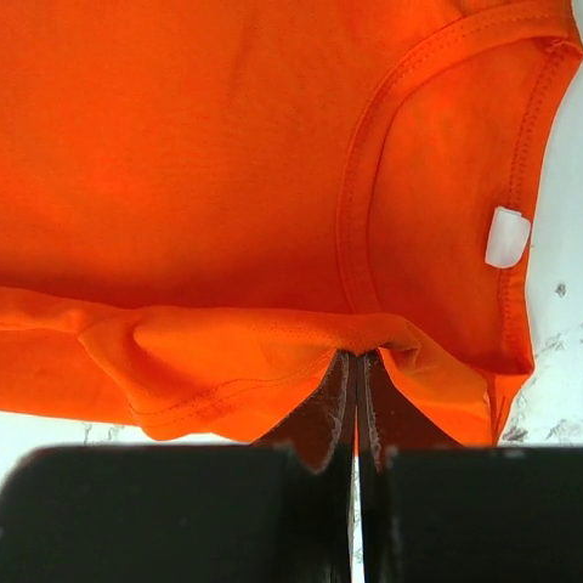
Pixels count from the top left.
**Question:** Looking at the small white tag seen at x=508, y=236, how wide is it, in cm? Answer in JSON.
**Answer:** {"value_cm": 1.7}

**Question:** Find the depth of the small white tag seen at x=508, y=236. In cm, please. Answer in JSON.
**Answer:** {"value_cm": 21.4}

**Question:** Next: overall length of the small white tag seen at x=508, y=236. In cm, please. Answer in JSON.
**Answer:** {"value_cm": 2.6}

